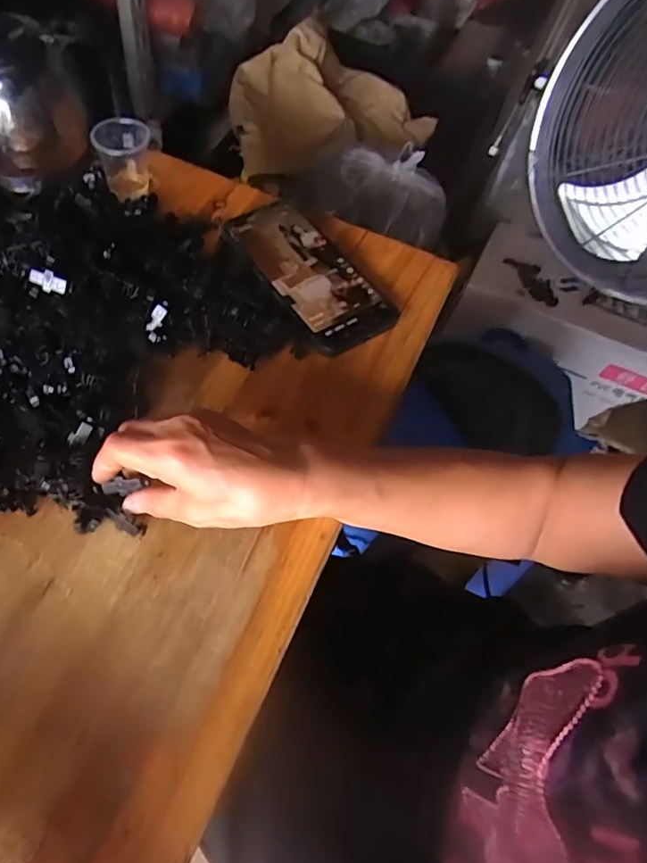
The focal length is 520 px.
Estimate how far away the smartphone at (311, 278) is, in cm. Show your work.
Edge pixels: (242, 214), (366, 342)
Real span parallel to the image plane ≈ 15.1 cm
Apparent span = √((366 − 242)² + (342 − 214)²) = 178 px
Distance = focal length × real span ÷ apparent span = 520 × 15.1 ÷ 178 = 44.1 cm
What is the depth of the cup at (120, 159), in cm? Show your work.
Edge pixels: (121, 116), (121, 200)
Real span parallel to the image plane ≈ 7.8 cm
Apparent span = 200 − 116 = 84 px
Distance = focal length × real span ÷ apparent span = 520 × 7.8 ÷ 84 = 48.3 cm
